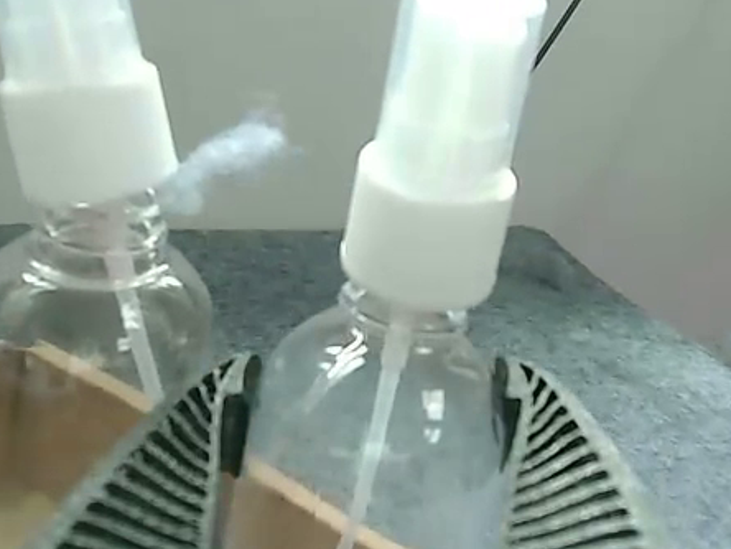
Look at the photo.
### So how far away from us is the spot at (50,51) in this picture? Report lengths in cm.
I'd say 9.8 centimetres.

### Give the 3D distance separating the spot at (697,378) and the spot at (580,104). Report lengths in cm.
~18.2 centimetres

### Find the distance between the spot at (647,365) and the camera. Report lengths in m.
Maybe 0.349 metres.

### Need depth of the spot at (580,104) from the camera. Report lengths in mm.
Maybe 446 millimetres.

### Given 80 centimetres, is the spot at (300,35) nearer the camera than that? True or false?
true

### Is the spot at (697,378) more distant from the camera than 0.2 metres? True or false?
true

